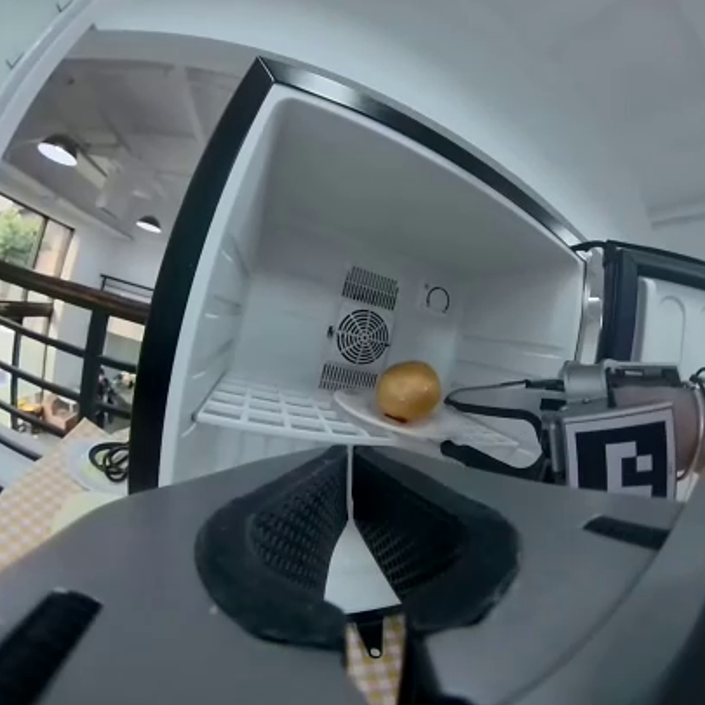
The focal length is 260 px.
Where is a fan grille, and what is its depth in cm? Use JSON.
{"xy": [361, 338], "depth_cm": 38.8}
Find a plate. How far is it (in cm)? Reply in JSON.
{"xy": [364, 411], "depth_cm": 26.6}
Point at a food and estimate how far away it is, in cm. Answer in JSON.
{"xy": [408, 392], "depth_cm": 25.7}
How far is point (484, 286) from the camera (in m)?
0.402
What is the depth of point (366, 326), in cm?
39.1
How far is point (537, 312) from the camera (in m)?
0.306
